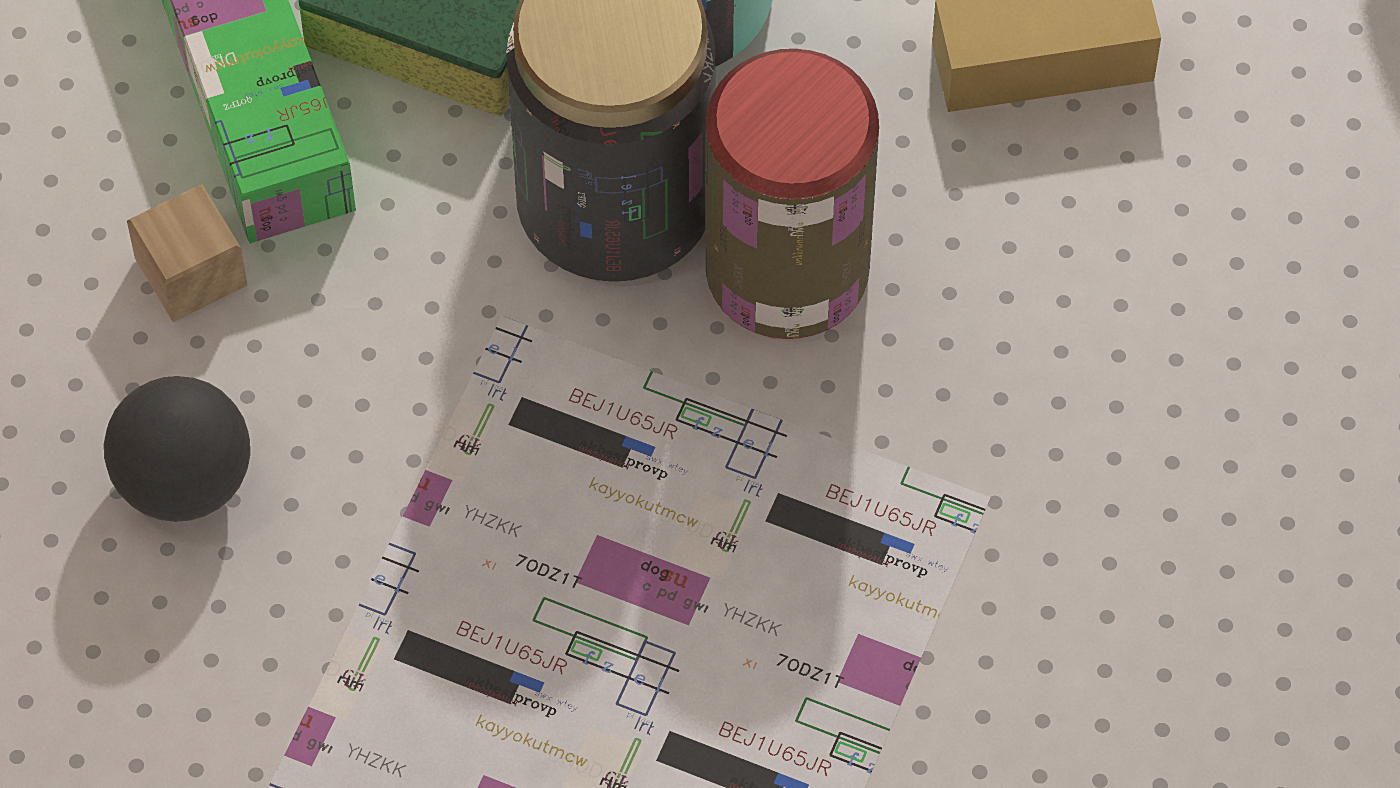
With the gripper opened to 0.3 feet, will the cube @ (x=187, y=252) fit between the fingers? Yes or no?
yes

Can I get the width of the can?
0.2 feet

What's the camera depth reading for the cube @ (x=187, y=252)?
6.2 feet

